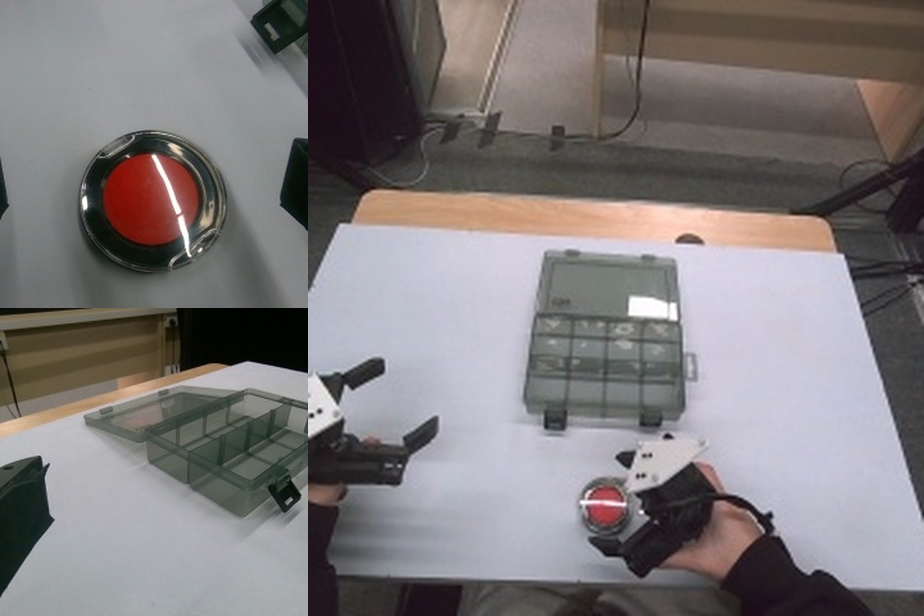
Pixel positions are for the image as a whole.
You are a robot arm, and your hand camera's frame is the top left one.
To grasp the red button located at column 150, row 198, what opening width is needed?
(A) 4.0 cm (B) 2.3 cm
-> (A) 4.0 cm
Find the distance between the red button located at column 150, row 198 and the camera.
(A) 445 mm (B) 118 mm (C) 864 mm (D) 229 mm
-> (B) 118 mm
